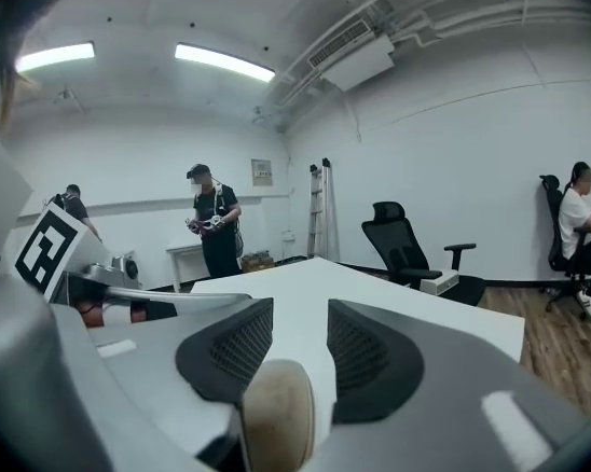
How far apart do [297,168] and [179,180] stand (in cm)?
208.0

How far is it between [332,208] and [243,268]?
6.024ft

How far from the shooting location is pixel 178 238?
2.165 metres

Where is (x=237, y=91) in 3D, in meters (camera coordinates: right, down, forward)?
(-0.942, -2.261, 1.941)

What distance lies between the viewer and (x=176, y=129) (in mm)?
1922

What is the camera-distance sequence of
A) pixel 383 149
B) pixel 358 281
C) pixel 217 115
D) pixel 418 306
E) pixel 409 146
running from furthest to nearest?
pixel 217 115 → pixel 383 149 → pixel 409 146 → pixel 358 281 → pixel 418 306

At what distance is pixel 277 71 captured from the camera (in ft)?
5.643

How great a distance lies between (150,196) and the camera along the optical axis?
1.854m

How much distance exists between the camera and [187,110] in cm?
195.4

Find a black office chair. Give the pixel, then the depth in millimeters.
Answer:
[408,247], 1065 millimeters

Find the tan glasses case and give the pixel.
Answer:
(278, 436)

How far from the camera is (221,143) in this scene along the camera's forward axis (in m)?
2.391

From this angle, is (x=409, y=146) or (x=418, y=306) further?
(x=409, y=146)

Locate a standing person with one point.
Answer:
(214, 221)

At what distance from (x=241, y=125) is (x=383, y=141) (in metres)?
2.447

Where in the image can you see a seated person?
(575, 209)

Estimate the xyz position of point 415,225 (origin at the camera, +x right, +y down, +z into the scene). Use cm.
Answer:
(139.1, -9.6, 162.5)

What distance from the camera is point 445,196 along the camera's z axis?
130.2 cm

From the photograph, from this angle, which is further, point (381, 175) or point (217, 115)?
point (217, 115)

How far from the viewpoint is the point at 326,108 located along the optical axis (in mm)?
2236

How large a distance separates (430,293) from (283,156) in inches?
129.21
